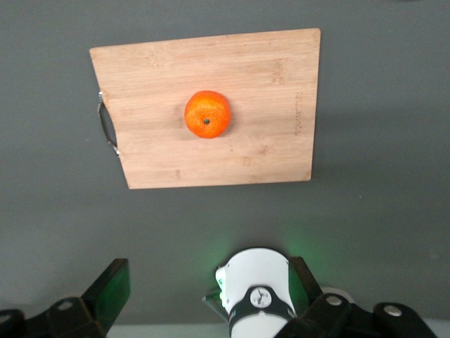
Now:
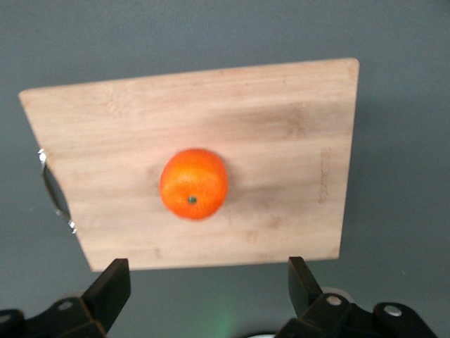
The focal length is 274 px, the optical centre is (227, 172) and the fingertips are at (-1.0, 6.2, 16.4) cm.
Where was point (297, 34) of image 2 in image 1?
[279, 11]
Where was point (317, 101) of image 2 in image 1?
[292, 58]
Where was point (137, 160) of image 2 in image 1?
[167, 99]
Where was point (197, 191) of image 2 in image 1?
[210, 115]
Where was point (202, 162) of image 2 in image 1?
[214, 96]
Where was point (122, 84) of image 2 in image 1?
[160, 44]
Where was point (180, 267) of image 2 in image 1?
[194, 186]
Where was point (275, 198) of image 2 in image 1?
[263, 131]
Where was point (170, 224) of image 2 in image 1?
[188, 150]
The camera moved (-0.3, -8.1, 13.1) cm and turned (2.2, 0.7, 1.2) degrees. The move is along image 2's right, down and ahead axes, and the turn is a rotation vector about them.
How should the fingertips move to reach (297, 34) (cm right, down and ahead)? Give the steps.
Same point in image 1: (279, 11)
Lens distortion: small
Corrected for the turn = (279, 11) rotated by (-2.2, -0.7, -1.2) degrees = (271, 24)
Shift in x = 271 − 297 = -26 px
Pixels from centre = 271 − 227 = 44 px
Depth = (focal length × move right − pixels from centre × move ahead) ÷ shift = (274 × (-0.3) − 44 × 13.1) ÷ (-26) = (-82.2 − 576.4) ÷ (-26) = -658.6 ÷ (-26) = 25.3 cm
Right of the camera ≈ 6.5 cm
Down from the camera ≈ -12.9 cm
Offset = (right, down, depth) − fingertips = (6.5, -12.9, 25.3) − (-1.0, 6.2, 16.4) = (7.5, -19.1, 8.9) cm
If I closed now, would that point be between the fingertips? no
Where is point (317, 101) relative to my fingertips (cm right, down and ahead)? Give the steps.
Same point in image 1: (292, 58)
Lens distortion: small
Corrected for the turn = (292, 58) rotated by (-2.2, -0.7, -1.2) degrees = (285, 69)
Shift in x = 285 − 317 = -32 px
Pixels from centre = 285 − 227 = 58 px
Depth = (focal length × move right − pixels from centre × move ahead) ÷ shift = (274 × (-0.3) − 58 × 13.1) ÷ (-32) = (-82.2 − 759.8) ÷ (-32) = -842 ÷ (-32) = 26.3 cm
Right of the camera = (x − centre x) × depth ÷ focal length = (317 − 227) × 26.3 ÷ 274 = 8.6 cm
Down from the camera = (y − centre y) × depth ÷ focal length = (101 − 172) × 26.3 ÷ 274 = -6.8 cm
Offset = (right, down, depth) − fingertips = (8.6, -6.8, 26.3) − (-1.0, 6.2, 16.4) = (9.6, -13.0, 9.9) cm
If I closed now, would that point be between the fingertips? no
